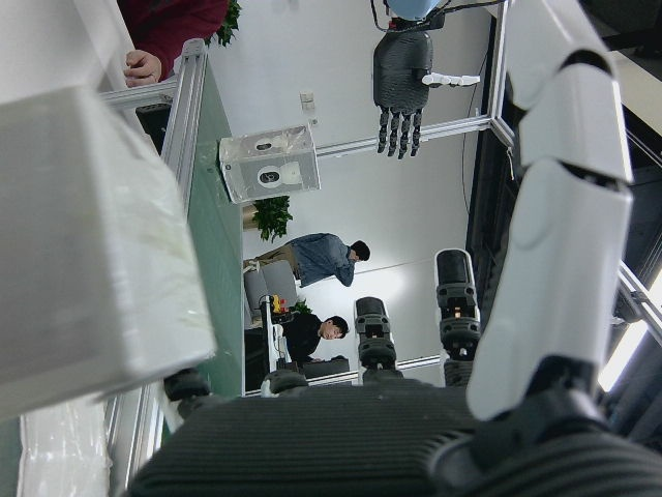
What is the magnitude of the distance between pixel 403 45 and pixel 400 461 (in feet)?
2.74

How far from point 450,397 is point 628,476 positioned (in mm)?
40

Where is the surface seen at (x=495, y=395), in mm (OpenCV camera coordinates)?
(35, 31, 104)

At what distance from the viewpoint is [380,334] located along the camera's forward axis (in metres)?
0.25

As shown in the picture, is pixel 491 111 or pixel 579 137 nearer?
pixel 579 137

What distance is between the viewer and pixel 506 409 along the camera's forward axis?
0.10m

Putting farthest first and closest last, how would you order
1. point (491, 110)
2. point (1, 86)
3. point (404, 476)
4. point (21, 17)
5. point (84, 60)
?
point (491, 110)
point (84, 60)
point (21, 17)
point (1, 86)
point (404, 476)

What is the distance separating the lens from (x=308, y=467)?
0.09m

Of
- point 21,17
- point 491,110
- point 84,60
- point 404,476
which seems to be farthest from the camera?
point 491,110

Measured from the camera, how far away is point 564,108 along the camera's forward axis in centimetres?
10.0

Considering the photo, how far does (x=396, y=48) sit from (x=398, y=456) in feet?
2.73

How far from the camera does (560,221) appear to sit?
98 mm

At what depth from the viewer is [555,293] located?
0.317ft

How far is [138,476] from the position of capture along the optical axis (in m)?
0.10

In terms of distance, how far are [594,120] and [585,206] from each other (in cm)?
1.8

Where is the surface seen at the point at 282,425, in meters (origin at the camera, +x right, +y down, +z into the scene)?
(-0.010, 0.036, 0.101)

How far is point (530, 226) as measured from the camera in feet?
0.34

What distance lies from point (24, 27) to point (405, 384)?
31.06 inches

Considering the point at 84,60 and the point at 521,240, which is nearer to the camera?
the point at 521,240

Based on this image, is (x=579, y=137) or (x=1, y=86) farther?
(x=1, y=86)

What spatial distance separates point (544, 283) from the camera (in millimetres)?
98

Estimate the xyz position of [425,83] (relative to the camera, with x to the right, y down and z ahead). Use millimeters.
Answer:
(169, -305, 867)
